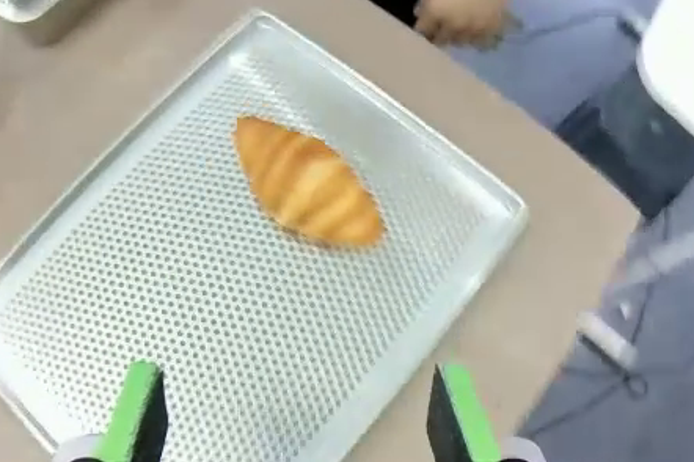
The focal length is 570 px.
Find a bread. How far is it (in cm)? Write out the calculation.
Pixel: (310, 184)
Endpoints: (234, 130), (376, 242)
Apparent span = sqrt((376 - 234)**2 + (242 - 130)**2) = 181 px
Real span ~ 14.5 cm
Depth = focal length * real span / apparent span = 570 * 14.5 / 181 = 45.7 cm
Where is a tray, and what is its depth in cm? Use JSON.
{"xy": [190, 332], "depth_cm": 43.3}
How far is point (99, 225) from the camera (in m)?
0.459
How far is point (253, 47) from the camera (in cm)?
51.4
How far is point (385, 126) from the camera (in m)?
0.490
